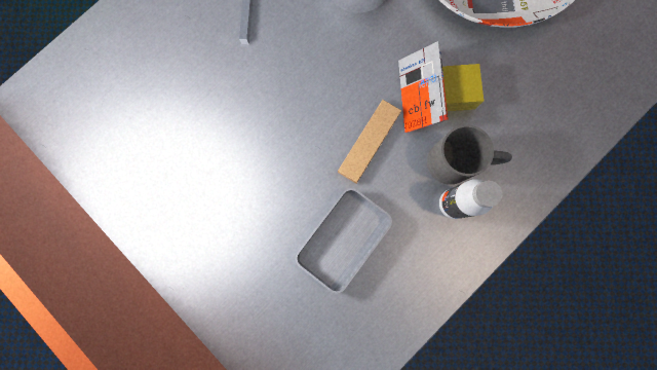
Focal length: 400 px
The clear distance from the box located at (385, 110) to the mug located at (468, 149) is 7 cm.
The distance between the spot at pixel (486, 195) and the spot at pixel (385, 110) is 21 cm.
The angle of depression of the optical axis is 82°.
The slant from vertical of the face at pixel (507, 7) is 88°.
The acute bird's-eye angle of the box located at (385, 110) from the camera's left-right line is 58°.
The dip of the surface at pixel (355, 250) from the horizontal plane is 0°.
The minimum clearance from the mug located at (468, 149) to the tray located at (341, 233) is 9 cm.
